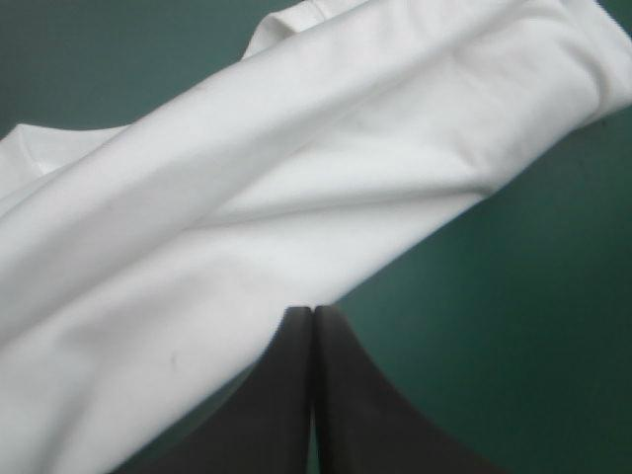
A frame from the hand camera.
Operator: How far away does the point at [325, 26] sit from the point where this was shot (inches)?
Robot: Close to 10.7 in.
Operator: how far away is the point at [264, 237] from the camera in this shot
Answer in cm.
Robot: Depth: 24.7 cm.
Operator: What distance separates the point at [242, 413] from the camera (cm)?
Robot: Roughly 7.3 cm.
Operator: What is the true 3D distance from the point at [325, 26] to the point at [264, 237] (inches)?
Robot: Just about 4.8 in.
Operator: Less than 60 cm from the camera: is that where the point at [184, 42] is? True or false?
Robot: True
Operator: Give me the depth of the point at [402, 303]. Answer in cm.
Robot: Close to 26.5 cm.
